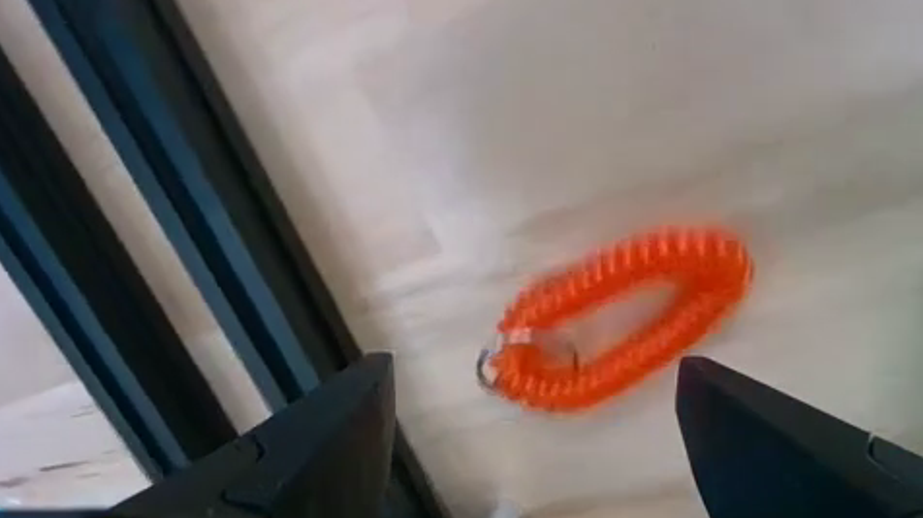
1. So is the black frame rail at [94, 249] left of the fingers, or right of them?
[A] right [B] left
[B] left
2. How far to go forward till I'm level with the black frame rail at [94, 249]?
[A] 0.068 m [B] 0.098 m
[A] 0.068 m
